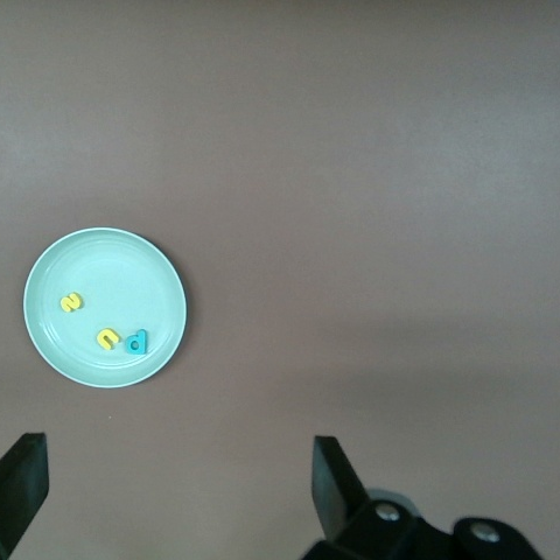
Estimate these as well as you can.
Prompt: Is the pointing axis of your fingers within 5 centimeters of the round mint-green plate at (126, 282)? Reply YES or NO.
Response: NO.

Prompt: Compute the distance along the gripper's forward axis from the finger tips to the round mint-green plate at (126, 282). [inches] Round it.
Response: 16

